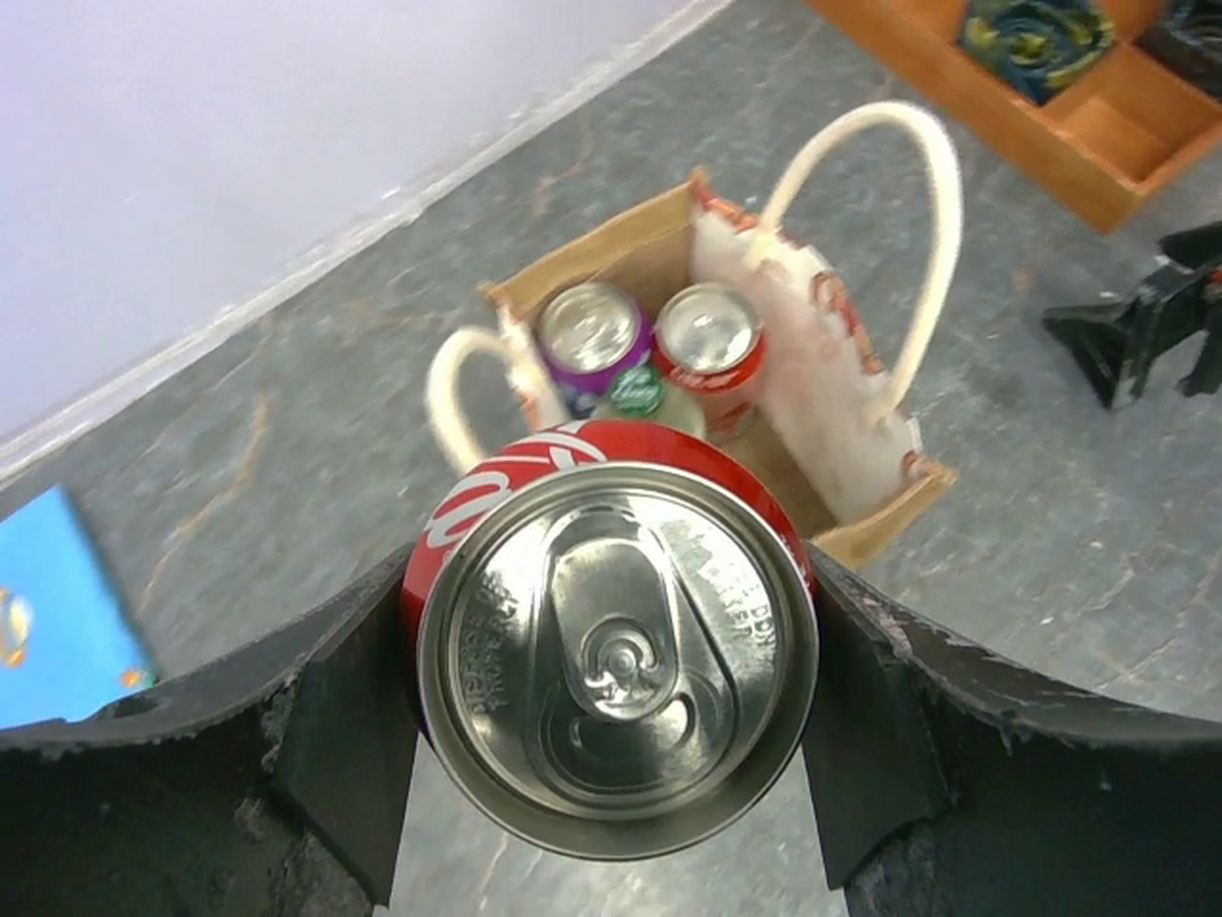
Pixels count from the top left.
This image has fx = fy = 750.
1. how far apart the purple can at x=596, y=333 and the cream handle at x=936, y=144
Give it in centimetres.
I'd say 19.6 cm.
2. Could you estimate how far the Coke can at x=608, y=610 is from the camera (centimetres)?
About 10.0 cm.
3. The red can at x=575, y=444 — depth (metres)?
Close to 0.108 m.
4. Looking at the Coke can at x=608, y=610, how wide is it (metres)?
About 0.055 m, judging by the image.
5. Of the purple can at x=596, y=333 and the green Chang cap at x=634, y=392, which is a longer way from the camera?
That would be the purple can.
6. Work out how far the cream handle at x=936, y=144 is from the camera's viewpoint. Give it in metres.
Somewhere near 0.282 m.
